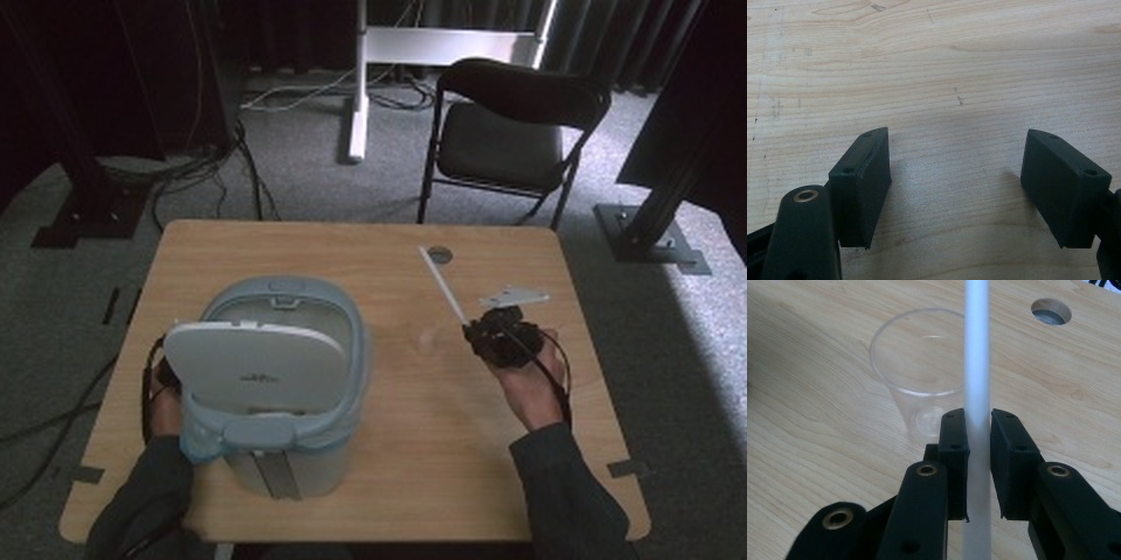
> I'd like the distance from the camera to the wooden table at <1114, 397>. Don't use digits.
Twenty-four centimetres
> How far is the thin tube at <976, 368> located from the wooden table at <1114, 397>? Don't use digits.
Twenty-two centimetres
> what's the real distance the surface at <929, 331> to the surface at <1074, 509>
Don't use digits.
Sixteen centimetres
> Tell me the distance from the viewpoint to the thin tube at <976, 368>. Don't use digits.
Ten centimetres
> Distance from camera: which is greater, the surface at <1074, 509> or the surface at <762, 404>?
The surface at <762, 404>
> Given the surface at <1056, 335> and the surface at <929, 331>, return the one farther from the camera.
The surface at <1056, 335>
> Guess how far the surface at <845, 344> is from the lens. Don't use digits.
Twenty-eight centimetres
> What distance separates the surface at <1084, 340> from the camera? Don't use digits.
Twenty-eight centimetres
